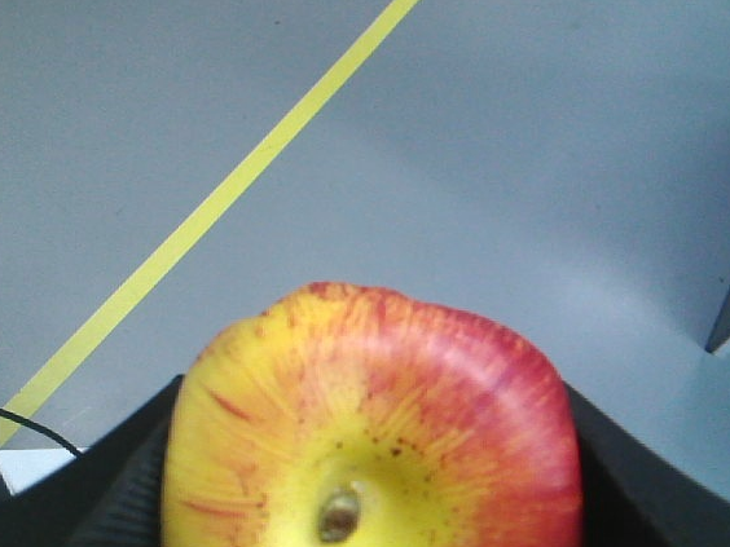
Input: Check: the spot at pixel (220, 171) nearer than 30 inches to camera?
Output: No.
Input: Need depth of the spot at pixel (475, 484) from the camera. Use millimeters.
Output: Close to 90 millimeters.
